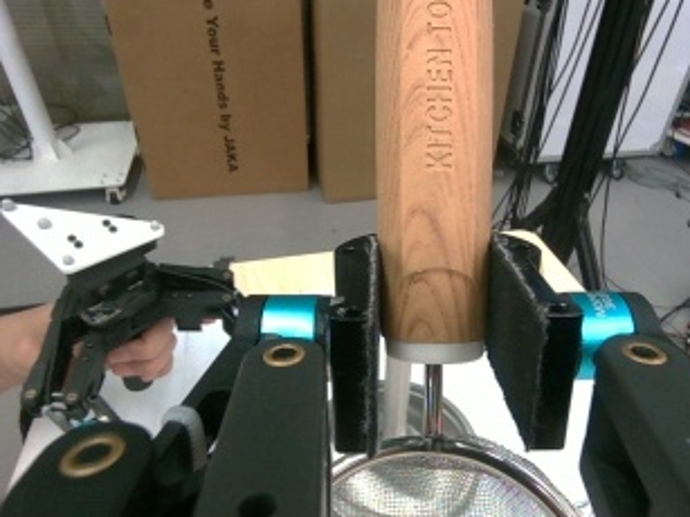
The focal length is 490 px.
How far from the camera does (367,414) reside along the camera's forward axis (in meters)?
0.08

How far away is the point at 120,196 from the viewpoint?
6.648ft

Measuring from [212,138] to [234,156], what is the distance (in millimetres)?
110

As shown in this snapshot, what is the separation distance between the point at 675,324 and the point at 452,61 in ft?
5.63

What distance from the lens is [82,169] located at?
203.8 centimetres

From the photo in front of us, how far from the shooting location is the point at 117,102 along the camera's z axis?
254.4 cm

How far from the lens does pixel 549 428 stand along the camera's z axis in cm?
7.7

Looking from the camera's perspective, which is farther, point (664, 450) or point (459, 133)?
point (459, 133)

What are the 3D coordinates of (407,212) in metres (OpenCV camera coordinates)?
(0.013, -0.009, 0.097)

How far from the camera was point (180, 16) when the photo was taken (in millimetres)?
1630

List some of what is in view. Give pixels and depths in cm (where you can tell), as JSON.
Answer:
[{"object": "handle", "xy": [432, 158], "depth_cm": 9.6}, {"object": "mesh", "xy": [446, 495]}]

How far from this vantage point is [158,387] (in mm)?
468

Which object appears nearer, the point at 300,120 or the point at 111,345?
the point at 111,345

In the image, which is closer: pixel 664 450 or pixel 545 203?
pixel 664 450

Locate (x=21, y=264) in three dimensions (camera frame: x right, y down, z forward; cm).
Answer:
(-111.8, 1.9, 177.5)

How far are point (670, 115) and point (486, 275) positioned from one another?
8.573 ft

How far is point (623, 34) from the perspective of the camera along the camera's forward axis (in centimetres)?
103.7

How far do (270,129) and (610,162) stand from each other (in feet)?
5.26
